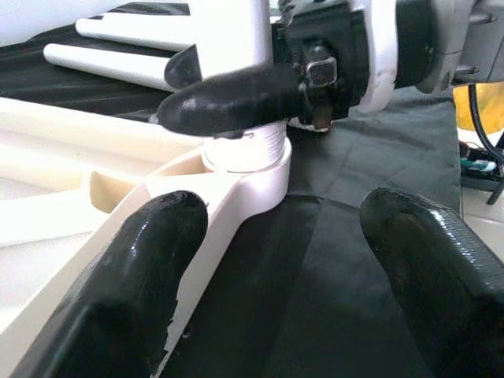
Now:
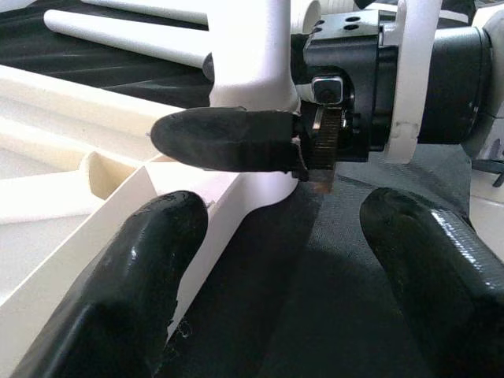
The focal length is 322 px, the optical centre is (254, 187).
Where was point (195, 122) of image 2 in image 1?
moved
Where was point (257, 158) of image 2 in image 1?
moved
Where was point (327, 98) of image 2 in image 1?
moved
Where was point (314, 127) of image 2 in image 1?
moved
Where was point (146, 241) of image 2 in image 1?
on the gripper
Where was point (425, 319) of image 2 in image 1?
on the gripper
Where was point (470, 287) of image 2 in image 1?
on the gripper
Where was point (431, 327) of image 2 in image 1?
on the gripper
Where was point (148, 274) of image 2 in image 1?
on the gripper
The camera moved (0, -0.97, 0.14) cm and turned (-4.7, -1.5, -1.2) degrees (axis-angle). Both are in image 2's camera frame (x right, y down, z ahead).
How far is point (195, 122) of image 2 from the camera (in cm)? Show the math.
Same point in image 1: it moved, so can't triangulate
Depth ≈ 11.5 cm
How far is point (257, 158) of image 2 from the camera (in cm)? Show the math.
Same point in image 1: it moved, so can't triangulate
Depth ≈ 10.8 cm
